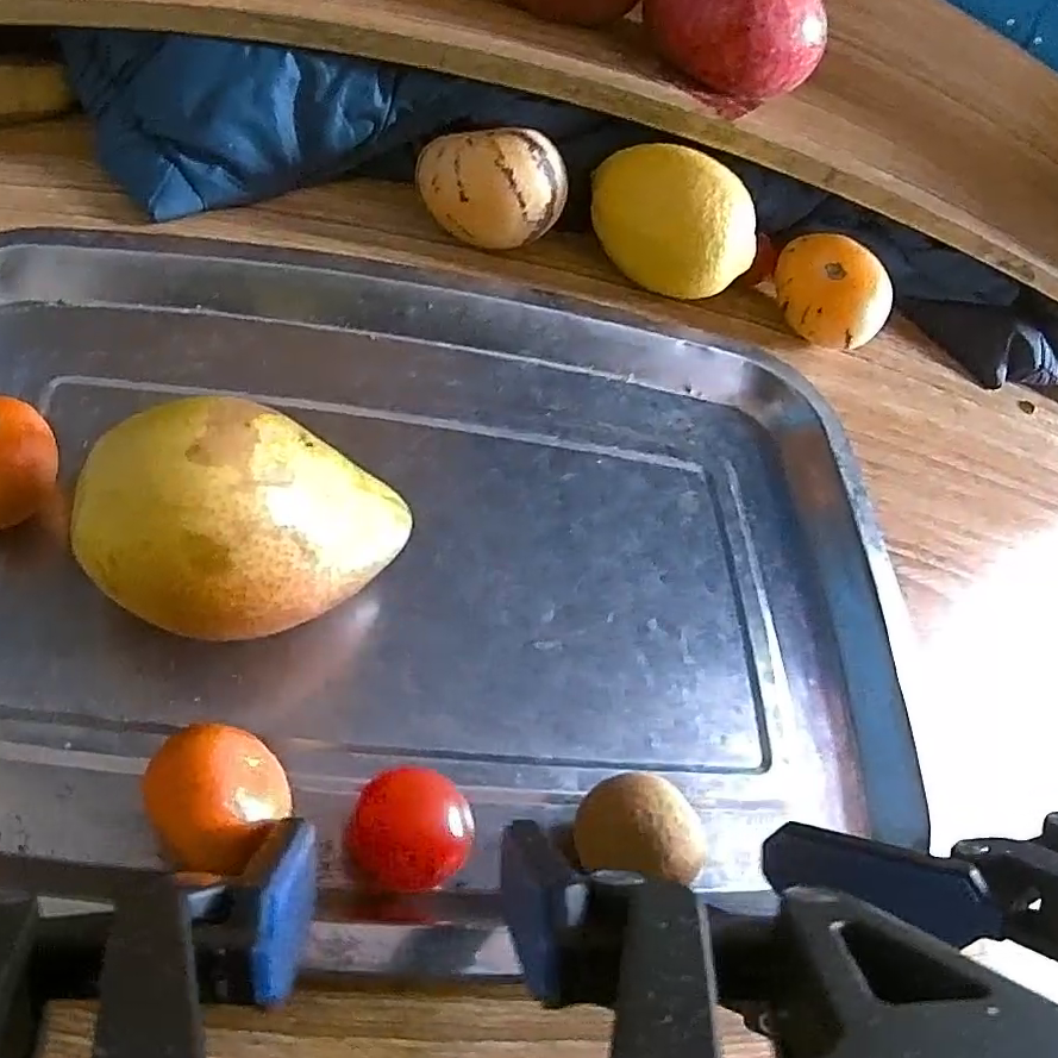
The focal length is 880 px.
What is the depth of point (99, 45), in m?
0.26
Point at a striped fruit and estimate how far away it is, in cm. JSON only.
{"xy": [492, 186], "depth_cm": 26.1}
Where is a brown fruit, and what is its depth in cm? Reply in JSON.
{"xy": [638, 827], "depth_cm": 17.1}
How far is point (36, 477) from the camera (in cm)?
19.4
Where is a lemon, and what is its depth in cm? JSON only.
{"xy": [674, 218], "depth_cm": 26.9}
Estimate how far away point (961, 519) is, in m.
0.28
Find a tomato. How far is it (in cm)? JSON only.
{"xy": [408, 827], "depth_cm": 16.8}
